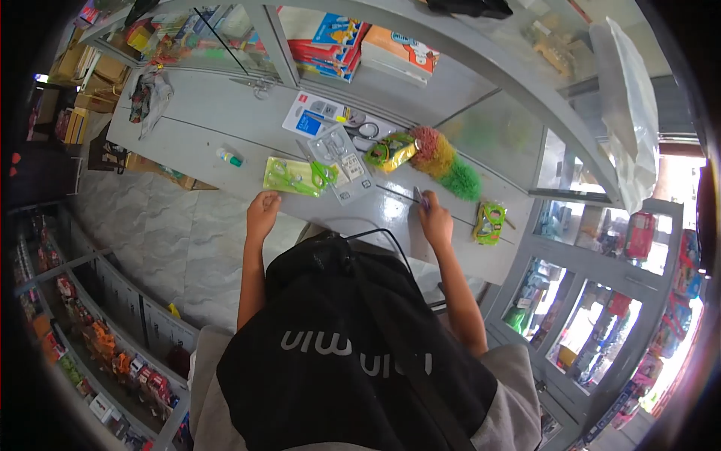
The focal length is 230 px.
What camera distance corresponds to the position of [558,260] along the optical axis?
1063 millimetres

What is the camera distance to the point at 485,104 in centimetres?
50.2

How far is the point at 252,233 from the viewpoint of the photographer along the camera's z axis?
0.384m

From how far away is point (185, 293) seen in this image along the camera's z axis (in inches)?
52.85

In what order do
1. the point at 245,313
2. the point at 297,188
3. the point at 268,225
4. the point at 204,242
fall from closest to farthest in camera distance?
the point at 245,313 → the point at 268,225 → the point at 297,188 → the point at 204,242

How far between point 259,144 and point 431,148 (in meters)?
0.401

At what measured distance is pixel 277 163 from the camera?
0.495 meters

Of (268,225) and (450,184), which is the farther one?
(450,184)

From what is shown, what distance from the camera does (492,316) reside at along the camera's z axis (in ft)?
4.217

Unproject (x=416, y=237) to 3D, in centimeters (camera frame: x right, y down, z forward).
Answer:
(13.5, 4.4, 56.9)

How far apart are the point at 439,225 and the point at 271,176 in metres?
0.384

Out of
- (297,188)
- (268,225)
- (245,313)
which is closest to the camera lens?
(245,313)

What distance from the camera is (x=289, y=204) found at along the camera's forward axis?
20.46 inches

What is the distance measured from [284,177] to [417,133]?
313mm

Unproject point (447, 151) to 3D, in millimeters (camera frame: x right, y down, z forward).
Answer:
(189, -154, 482)

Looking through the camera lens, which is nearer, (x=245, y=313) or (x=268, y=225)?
(x=245, y=313)

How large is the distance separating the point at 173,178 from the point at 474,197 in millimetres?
1281

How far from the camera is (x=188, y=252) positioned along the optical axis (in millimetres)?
1298

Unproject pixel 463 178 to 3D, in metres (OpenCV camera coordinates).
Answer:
(0.240, -0.097, 0.511)

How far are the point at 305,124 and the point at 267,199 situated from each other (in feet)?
0.653

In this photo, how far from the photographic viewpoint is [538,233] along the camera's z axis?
1180 mm

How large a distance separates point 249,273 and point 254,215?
0.362ft
